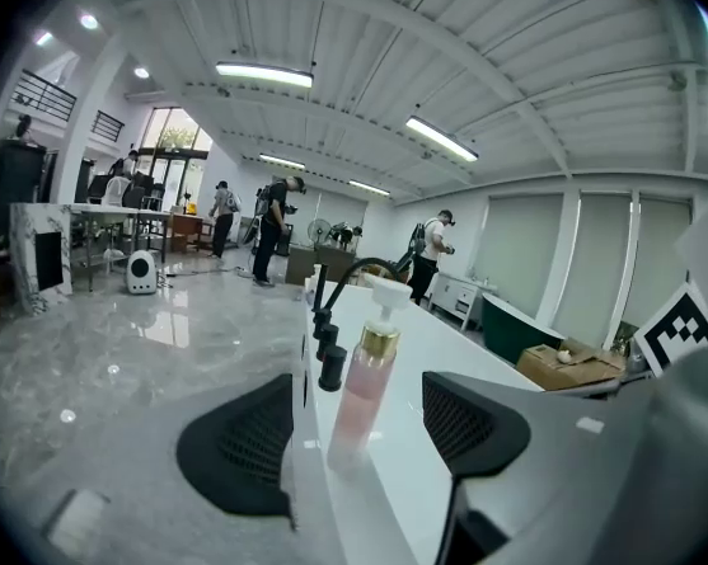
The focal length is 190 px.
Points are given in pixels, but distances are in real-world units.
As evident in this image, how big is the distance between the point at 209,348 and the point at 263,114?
4.137m

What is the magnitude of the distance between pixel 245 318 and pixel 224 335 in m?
0.388

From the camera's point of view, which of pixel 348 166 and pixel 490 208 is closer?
pixel 490 208

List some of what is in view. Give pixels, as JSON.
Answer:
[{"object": "white bathtub", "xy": [384, 532]}, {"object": "bottle", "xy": [362, 387]}]

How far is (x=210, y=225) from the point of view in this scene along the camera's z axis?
3886 mm

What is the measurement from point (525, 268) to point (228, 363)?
4.100 metres

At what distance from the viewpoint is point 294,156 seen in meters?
4.331

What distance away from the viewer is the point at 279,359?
1.294 meters

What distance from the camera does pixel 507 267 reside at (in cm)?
293.4

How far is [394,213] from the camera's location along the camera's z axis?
644.5 cm

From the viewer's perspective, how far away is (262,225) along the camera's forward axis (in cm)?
259.5

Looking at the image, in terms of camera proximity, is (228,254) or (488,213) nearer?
(488,213)

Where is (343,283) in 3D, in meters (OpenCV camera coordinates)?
(-0.033, 0.004, 0.623)

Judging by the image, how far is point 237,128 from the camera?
11.097ft

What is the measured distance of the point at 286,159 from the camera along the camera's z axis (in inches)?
174.76

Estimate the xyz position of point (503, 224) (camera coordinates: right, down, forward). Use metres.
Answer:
(2.934, -1.158, 3.081)

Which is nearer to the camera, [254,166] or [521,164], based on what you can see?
[521,164]

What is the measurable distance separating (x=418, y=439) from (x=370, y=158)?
504.2 centimetres
